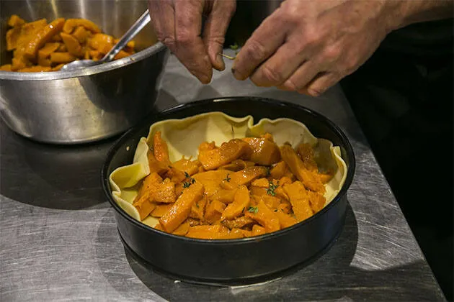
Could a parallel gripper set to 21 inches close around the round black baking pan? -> Yes.
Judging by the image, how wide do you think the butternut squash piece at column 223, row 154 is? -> Around 0.8 inches across.
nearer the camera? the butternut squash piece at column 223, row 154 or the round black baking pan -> The closer one is the round black baking pan.
